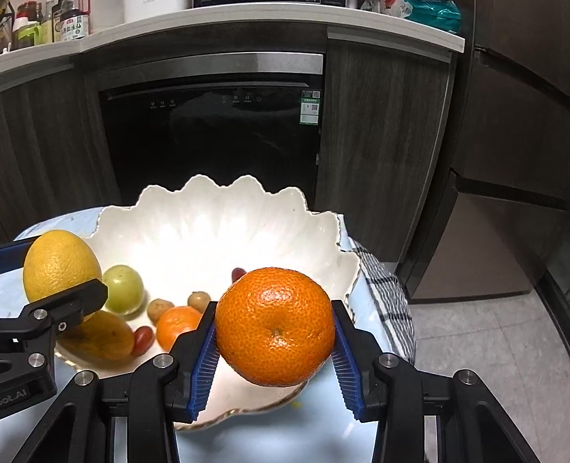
Prompt: The built-in black oven located at (216, 141) and the big orange located at (275, 330): which of them is farther from the lens?
Response: the built-in black oven

Prompt: The large yellow lemon located at (58, 263) — depth?
Response: around 110 mm

Prompt: In the actual world, the large yellow lemon located at (58, 263) is how far from the white scalloped bowl located at (225, 222)?
Response: around 227 mm

Prompt: Is the distance from the camera to the green fruit located at (124, 287) greater than the distance to the white scalloped bowl located at (225, 222)? Write 1 for yes and 0 for no.
Response: 0

Prompt: Relative to the camera, is the checked cloth located at (388, 299) farther off than the brownish fruit located at (103, 335)? Write 1 for yes and 0 for no.
Response: 1

Prompt: In three-dimensional space, how far apart are the checked cloth located at (388, 299) and the brownish fruit located at (103, 335)?
Response: around 268 mm

Prompt: camera to the surface at (124, 186) distance pls
Response: around 734 mm

